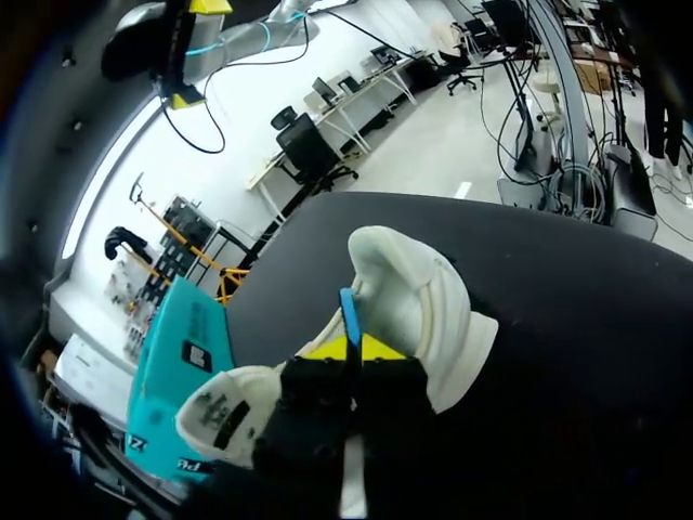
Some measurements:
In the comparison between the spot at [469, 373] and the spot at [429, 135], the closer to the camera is the spot at [469, 373].
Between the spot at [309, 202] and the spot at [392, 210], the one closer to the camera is the spot at [392, 210].
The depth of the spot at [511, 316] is 14.4 cm.
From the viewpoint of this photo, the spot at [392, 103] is 353.7 cm away.
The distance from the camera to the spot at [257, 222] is 299.7 cm.
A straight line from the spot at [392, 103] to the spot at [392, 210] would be 429.4 cm long.
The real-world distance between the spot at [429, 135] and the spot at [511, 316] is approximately 253.6 cm.
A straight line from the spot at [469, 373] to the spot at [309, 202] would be 56.3 cm long.
